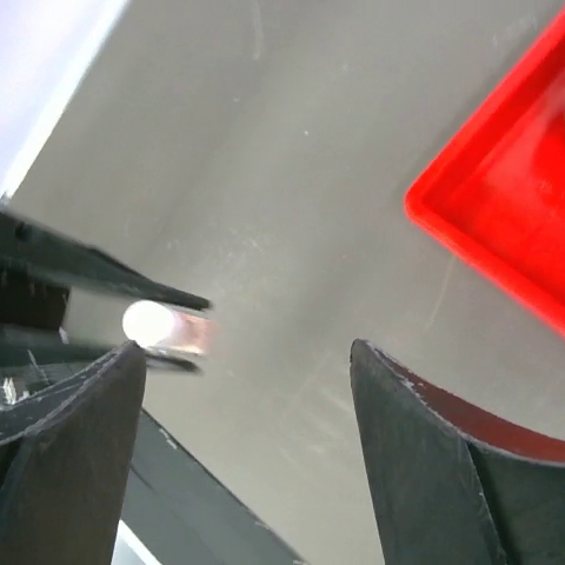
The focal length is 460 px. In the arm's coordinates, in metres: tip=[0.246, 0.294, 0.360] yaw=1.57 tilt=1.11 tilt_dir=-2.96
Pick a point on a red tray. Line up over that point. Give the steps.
Red tray: pixel (510, 194)
Where the gripper would land: (366, 370)
Offset right in the picture ≈ 0.146 m
Offset up in the picture ≈ 0.166 m
Picture right, in the arm's axes = (cos(yaw), sin(yaw)) = (cos(1.57), sin(1.57)) = (0.001, 1.000)
Picture up, in the arm's axes = (-sin(yaw), cos(yaw)) = (-1.000, 0.001)
Move = offset right × picture right + offset up × picture up = 0.146 × (0.001, 1.000) + 0.166 × (-1.000, 0.001) = (-0.166, 0.146) m
Target = tip + move = (0.246, 0.294) + (-0.166, 0.146) = (0.080, 0.440) m
Distance to move = √((-0.166)² + 0.146²) = 0.221 m
Lined up already (within 0.02 m)? 0.221 ≥ 0.02, so no
